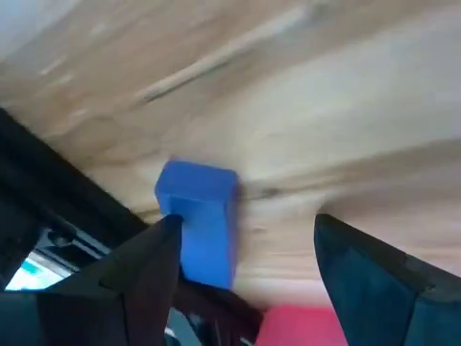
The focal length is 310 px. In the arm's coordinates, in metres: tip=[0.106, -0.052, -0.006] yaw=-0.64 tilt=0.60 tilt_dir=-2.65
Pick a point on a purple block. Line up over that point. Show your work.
Purple block: pixel (200, 226)
Spot straight below the gripper: (256, 209)
Gap right in the picture ≈ -0.016 m
Gap up in the picture ≈ 0.005 m (as if seen from straight overhead; perspective puts the point's pixel below the landing spot)
Picture right, in the arm's axes = (cos(yaw), sin(yaw)) = (cos(-0.64), sin(-0.64)) = (0.802, -0.597)
Picture up, in the arm's axes = (-sin(yaw), cos(yaw)) = (0.597, 0.802)
Move = gap right · picture right + gap up · picture up = -0.016 · (0.802, -0.597) + 0.005 · (0.597, 0.802) = (-0.010, 0.014) m
Target = tip + move = (0.106, -0.052) + (-0.010, 0.014) = (0.096, -0.038) m
Length of the move = √((-0.010)² + 0.014²) = 0.017 m
Already lined up (within 0.02 m)? 0.017 < 0.02, so yes
